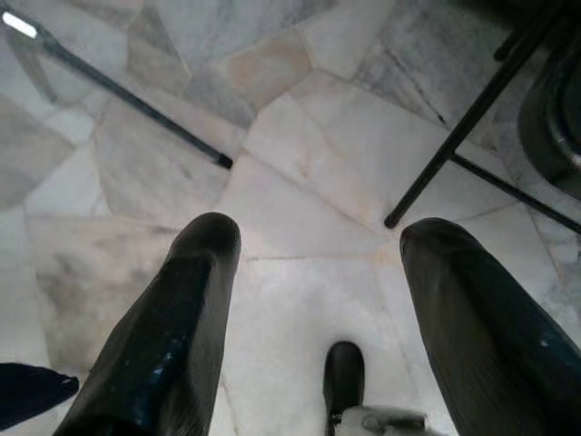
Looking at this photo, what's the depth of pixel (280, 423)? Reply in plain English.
Its depth is about 643 mm.
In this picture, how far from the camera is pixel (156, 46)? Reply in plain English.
Roughly 821 mm from the viewpoint.
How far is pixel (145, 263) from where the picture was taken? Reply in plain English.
718 mm.
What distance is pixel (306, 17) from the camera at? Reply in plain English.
Its depth is about 820 mm.
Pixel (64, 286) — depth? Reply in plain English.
Close to 720 mm.
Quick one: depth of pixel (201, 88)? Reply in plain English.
It's about 791 mm away.
